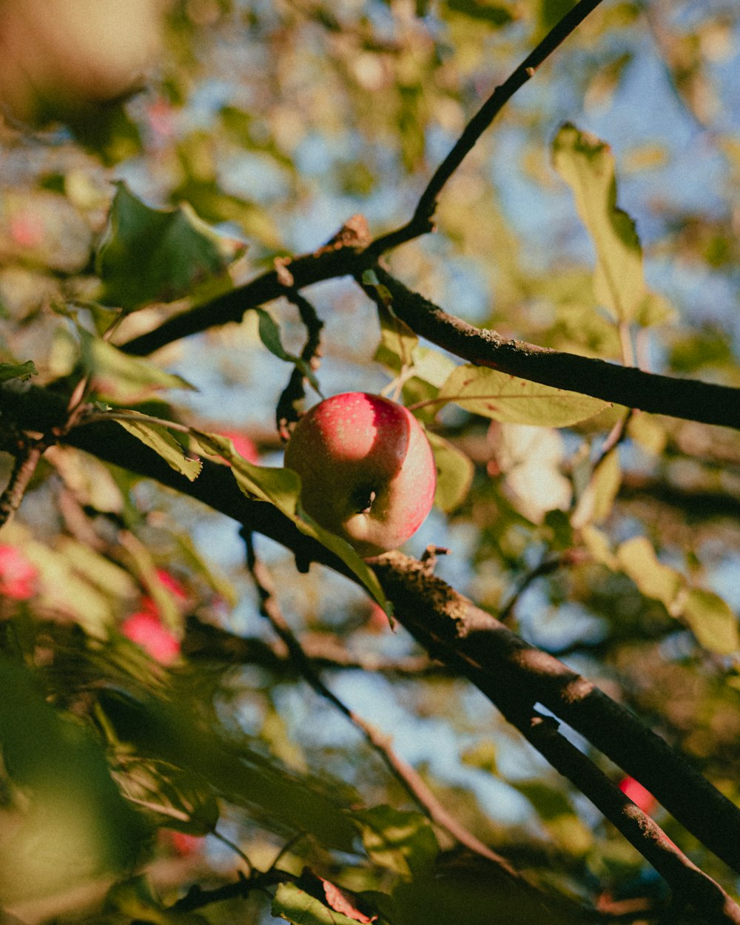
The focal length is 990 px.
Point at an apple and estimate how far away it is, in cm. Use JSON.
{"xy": [362, 470], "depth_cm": 38.1}
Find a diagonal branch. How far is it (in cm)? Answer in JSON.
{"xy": [365, 728], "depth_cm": 48.0}
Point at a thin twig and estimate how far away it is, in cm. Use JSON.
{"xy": [297, 374], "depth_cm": 43.0}
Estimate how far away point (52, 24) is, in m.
0.42
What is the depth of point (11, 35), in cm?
41.3
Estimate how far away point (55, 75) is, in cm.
43.5
